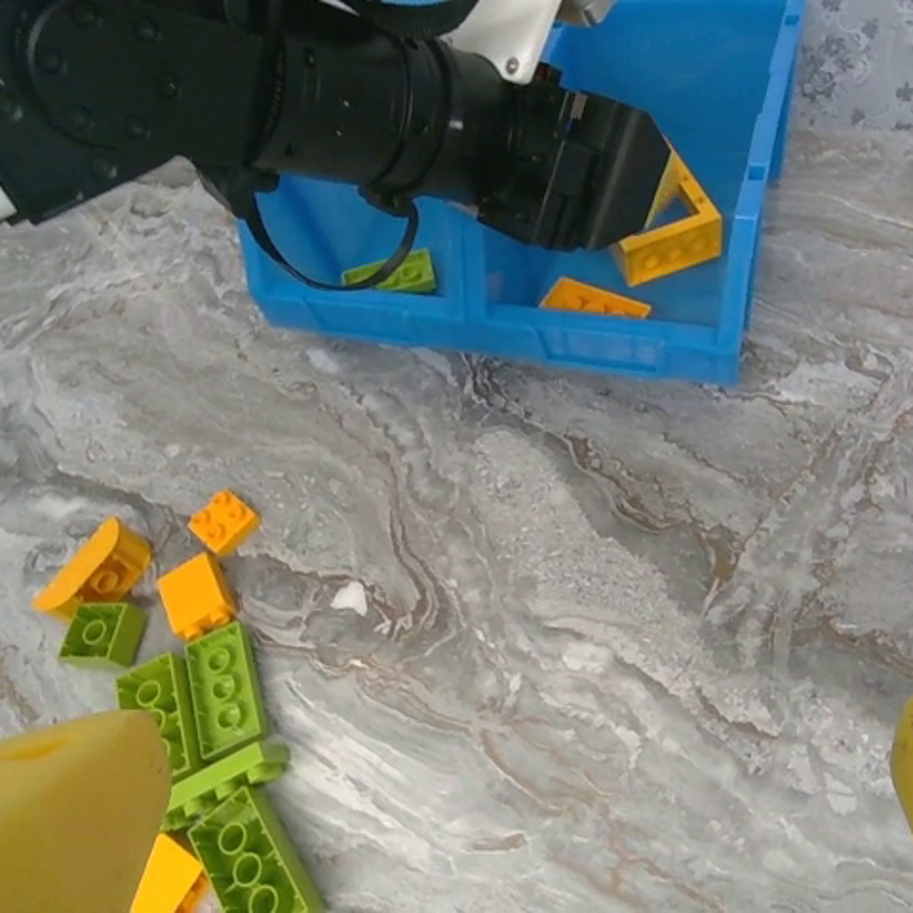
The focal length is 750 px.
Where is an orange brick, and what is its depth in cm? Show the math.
Position in the image: (196, 594)
Endpoints: (165, 611), (226, 582)
Apparent size = sqrt((226 - 165)^2 + (611 - 582)^2) = 68 px
Real size ≈ 3.6 cm
Depth = focal length * real size / apparent size = 750 * 3.6 / 68 = 39.7 cm
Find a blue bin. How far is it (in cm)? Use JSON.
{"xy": [706, 65], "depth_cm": 48.7}
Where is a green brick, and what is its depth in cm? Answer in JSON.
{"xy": [246, 854], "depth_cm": 32.6}
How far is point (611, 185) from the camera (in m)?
0.31
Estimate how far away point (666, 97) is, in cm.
51.4
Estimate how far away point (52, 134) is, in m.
0.19
